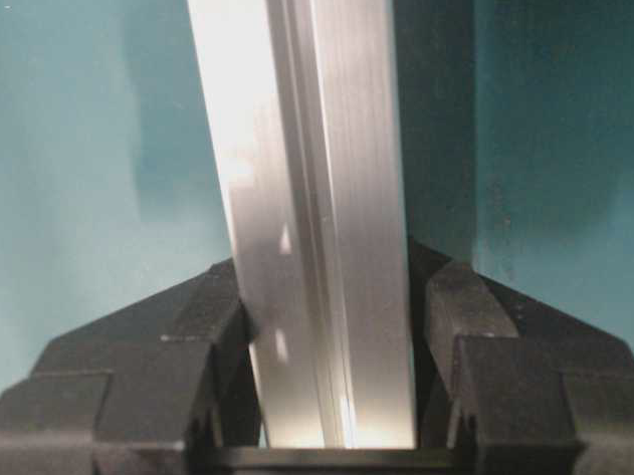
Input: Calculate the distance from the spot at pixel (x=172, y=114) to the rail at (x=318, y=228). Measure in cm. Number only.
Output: 6.2
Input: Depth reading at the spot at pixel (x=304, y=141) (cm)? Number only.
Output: 10.9
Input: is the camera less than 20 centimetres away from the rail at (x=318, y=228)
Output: Yes.
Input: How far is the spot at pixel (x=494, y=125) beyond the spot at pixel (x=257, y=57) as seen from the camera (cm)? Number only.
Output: 5.5
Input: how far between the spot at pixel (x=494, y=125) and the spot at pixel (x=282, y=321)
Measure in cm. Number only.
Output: 7.6
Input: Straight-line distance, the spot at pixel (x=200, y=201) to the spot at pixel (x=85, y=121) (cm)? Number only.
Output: 3.3
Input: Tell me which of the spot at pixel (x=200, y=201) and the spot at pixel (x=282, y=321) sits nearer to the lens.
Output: spot at pixel (x=282, y=321)
